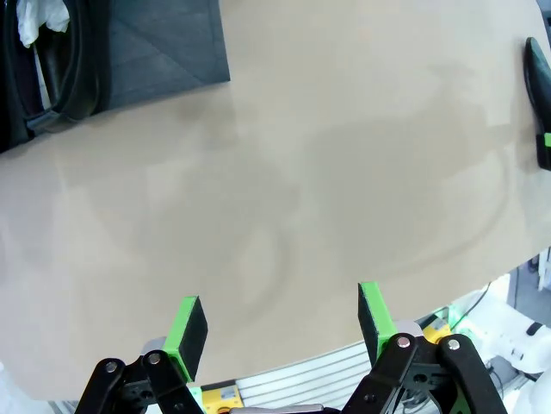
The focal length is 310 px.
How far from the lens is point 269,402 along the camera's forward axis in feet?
1.98

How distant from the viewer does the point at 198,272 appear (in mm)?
374

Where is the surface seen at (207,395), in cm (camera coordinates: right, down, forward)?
(-13.8, 36.0, 53.5)

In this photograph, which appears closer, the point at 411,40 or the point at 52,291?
the point at 52,291

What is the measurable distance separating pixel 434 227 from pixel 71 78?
0.48m

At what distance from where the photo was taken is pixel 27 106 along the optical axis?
180 millimetres

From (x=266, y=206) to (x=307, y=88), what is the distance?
0.499 ft

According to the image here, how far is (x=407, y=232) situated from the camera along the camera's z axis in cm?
42.7

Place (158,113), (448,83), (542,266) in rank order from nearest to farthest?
1. (158,113)
2. (448,83)
3. (542,266)

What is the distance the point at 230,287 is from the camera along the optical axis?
0.39m

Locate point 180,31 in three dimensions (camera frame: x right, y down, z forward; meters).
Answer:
(-0.090, -0.169, 0.249)

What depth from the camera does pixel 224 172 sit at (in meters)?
0.36

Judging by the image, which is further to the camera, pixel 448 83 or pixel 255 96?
pixel 448 83

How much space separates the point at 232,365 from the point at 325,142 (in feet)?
1.08

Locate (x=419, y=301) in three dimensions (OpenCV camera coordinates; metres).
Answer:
(0.232, 0.145, 0.460)

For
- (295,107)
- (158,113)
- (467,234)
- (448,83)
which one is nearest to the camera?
(158,113)

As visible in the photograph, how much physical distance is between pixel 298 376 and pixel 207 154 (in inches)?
19.70

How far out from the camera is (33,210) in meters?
0.31

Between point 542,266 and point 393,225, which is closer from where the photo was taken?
point 393,225

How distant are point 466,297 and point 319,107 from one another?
594mm

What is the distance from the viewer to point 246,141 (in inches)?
14.00

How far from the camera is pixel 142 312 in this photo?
0.37 metres
